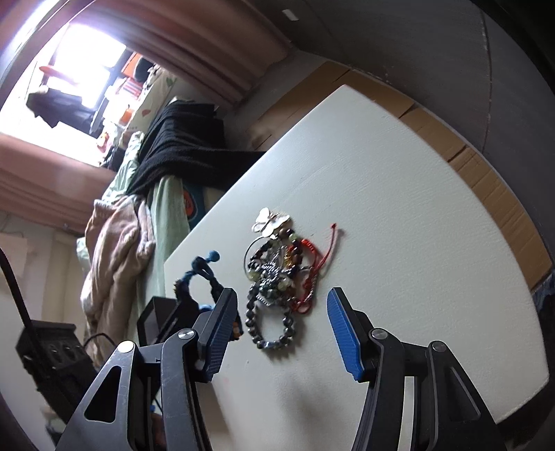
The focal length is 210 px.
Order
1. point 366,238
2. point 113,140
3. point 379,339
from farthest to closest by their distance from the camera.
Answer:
1. point 113,140
2. point 366,238
3. point 379,339

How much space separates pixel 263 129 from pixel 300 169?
3.250 ft

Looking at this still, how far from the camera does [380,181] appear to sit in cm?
15.5

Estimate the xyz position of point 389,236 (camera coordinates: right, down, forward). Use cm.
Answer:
(7.9, -0.2, 14.2)

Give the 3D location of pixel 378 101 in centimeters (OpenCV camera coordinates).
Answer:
(37.8, -53.1, 64.0)

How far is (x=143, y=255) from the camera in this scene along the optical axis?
439 mm

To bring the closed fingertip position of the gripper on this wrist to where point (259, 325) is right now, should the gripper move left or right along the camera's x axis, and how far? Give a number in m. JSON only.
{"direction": "left", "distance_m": 0.022}

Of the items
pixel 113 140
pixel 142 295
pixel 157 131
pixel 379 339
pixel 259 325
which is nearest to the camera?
pixel 379 339

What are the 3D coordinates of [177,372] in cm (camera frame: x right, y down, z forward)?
(-3.5, 4.5, 5.6)

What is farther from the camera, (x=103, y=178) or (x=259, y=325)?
(x=103, y=178)

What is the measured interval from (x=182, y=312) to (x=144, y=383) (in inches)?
3.56

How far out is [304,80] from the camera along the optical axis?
95.1 centimetres

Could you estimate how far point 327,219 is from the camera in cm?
18.1

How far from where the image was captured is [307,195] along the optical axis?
20.0 cm

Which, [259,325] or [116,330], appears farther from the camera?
[116,330]

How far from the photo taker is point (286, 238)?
200mm

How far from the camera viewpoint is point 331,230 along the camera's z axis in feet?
0.578

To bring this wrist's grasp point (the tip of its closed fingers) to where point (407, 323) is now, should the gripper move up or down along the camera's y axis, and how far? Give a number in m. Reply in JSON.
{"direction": "down", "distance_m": 0.021}

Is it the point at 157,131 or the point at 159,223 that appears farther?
the point at 157,131

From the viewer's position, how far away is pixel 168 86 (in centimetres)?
104.9

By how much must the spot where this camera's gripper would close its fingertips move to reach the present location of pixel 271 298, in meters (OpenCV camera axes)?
(-0.010, 0.020, 0.065)

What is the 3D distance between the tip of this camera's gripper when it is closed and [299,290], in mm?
56

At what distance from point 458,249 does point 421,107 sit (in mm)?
731

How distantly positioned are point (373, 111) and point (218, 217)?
23.5 centimetres

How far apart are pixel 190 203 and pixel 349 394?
63.8 cm

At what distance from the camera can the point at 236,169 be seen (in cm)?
77.6
